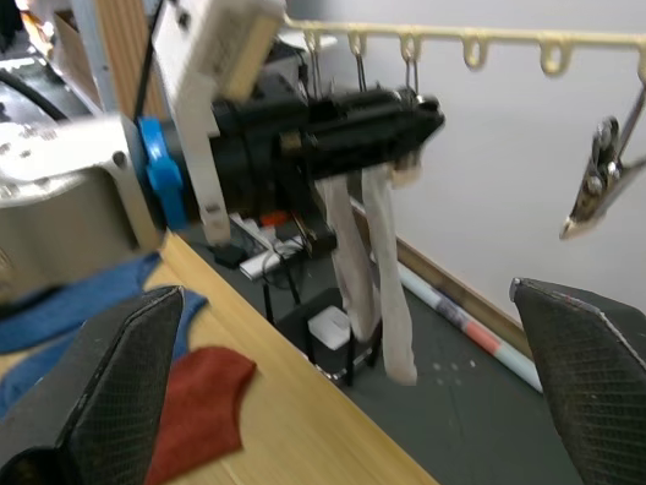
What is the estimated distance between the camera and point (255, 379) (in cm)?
38.0

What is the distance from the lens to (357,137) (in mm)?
204

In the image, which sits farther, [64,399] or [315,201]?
[315,201]

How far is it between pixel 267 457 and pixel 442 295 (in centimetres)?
99.8

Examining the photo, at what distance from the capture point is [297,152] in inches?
7.75

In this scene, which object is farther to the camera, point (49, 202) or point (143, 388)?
point (49, 202)

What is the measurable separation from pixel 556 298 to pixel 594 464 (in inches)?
1.15

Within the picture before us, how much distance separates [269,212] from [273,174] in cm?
1.9

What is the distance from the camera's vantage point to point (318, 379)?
1.250 feet

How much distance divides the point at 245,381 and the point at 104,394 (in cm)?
32.1

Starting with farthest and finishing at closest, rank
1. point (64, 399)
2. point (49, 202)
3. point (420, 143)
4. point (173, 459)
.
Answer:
point (173, 459)
point (420, 143)
point (49, 202)
point (64, 399)

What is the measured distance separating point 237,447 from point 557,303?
0.300 meters

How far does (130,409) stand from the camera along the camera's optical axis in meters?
0.072

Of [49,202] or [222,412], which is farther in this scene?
[222,412]

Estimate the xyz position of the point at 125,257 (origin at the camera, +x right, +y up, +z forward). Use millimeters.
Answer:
(-81, -6, 190)

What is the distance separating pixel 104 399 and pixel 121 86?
514mm

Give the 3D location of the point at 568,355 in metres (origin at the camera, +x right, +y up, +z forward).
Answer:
(0.043, -0.020, 0.085)

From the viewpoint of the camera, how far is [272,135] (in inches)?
7.50

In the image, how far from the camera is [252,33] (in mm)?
144

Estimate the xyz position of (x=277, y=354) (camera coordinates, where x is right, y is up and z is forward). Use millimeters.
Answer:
(-40, -94, 399)

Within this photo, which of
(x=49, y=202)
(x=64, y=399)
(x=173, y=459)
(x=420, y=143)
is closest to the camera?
(x=64, y=399)

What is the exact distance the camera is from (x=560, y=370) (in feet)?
0.288

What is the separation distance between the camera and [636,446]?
0.225 ft
